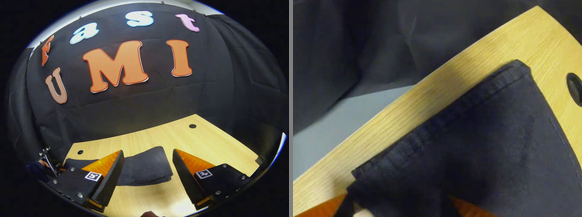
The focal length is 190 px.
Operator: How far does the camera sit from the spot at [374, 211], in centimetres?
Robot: Roughly 12.7 centimeters
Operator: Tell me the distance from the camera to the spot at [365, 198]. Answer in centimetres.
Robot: Roughly 12.9 centimeters
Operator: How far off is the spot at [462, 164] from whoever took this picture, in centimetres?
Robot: Roughly 14.8 centimeters
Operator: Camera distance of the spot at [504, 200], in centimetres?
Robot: Roughly 14.8 centimeters
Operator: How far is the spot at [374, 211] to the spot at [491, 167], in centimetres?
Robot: Roughly 11.3 centimeters
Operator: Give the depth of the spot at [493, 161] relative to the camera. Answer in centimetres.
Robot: Roughly 15.4 centimeters
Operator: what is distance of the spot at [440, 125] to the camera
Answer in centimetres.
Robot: Roughly 15.0 centimeters
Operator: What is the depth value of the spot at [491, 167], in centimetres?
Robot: Roughly 15.2 centimeters
